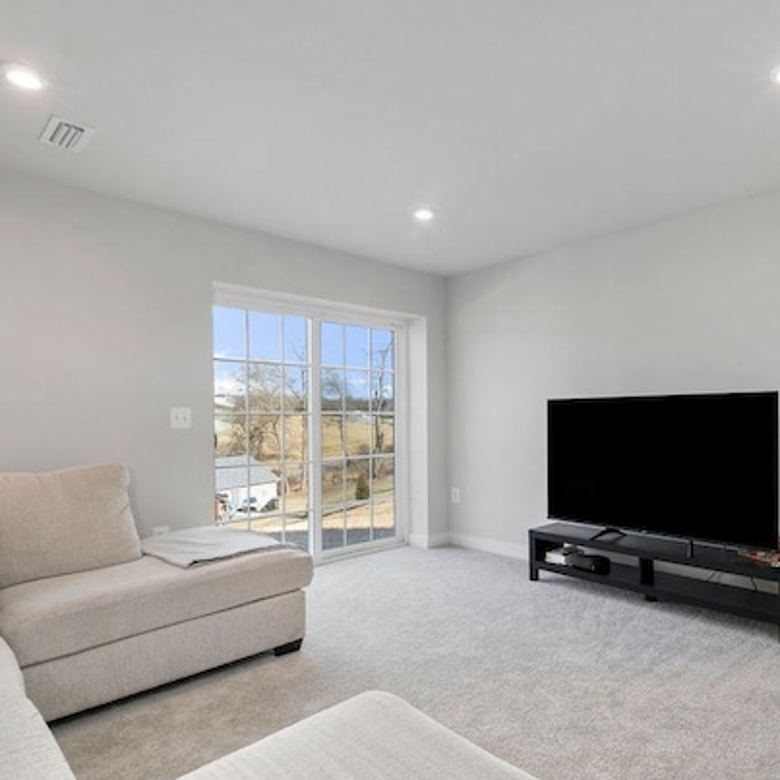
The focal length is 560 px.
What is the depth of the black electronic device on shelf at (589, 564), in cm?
353.3
